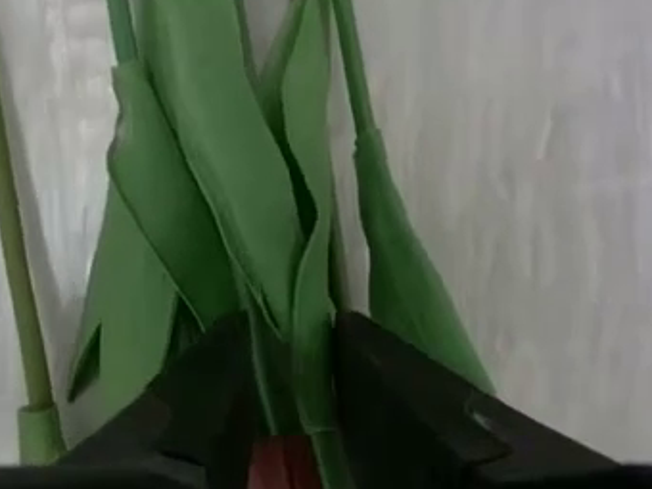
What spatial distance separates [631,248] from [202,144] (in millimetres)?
99

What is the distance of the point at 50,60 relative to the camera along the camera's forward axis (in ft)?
0.45

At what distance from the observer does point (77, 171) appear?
5.42 inches

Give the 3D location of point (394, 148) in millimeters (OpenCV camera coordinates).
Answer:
(15, -22, 145)

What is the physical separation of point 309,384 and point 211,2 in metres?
0.08

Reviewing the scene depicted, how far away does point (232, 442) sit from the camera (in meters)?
0.07

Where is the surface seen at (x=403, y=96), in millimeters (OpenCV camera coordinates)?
(17, -34, 146)

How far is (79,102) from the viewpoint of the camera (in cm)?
13.8

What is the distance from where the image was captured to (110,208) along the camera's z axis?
0.13 meters

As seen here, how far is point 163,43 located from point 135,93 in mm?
12

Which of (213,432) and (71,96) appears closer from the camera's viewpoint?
(213,432)

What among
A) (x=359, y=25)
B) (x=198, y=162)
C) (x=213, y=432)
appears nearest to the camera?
(x=213, y=432)

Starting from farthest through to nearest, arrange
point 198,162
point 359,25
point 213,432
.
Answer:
point 359,25
point 198,162
point 213,432

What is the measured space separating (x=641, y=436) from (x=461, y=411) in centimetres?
9.7

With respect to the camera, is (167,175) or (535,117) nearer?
(167,175)

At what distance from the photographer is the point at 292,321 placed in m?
0.12

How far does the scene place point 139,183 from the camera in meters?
0.12

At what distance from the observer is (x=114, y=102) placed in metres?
0.14

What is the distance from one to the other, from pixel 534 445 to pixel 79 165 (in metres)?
0.11

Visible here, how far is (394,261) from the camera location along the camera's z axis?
0.13m

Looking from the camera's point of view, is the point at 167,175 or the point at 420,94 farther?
the point at 420,94

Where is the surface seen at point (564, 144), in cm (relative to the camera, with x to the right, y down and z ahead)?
(5.3, -2.3, 14.9)

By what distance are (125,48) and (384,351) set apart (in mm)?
91
